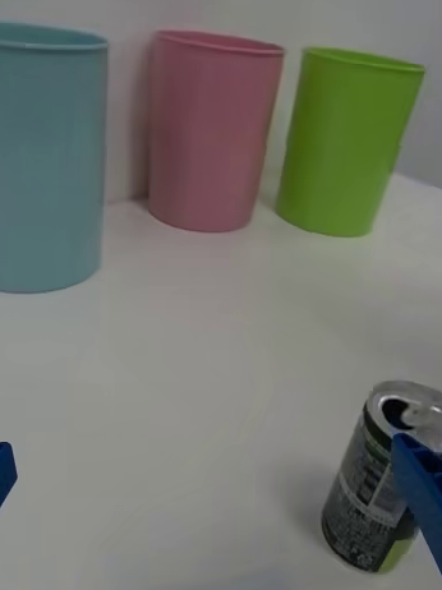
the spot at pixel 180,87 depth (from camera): 0.589 meters
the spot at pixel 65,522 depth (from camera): 0.285 meters
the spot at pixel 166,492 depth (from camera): 0.314 meters
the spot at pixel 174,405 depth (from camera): 0.381 meters
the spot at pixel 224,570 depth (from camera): 0.274 meters
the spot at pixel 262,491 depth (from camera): 0.324 meters
